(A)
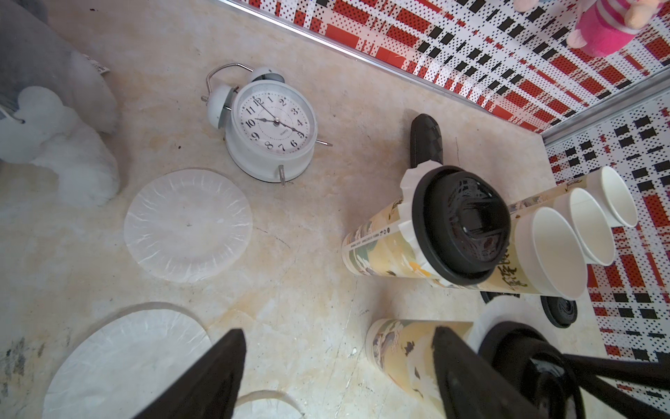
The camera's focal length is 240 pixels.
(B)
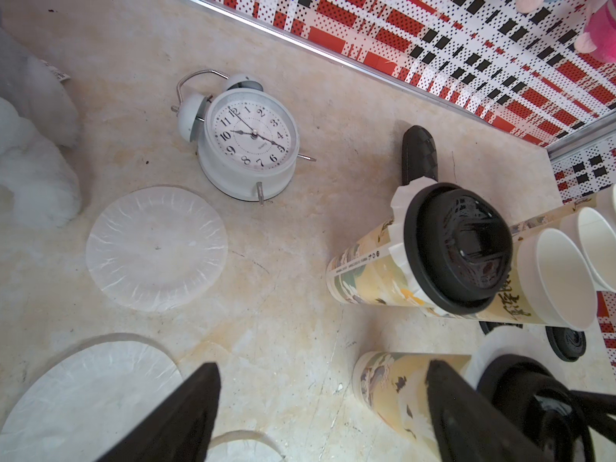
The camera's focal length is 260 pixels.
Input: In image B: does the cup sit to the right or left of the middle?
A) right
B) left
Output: A
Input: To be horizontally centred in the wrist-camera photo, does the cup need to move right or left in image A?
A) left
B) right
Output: A
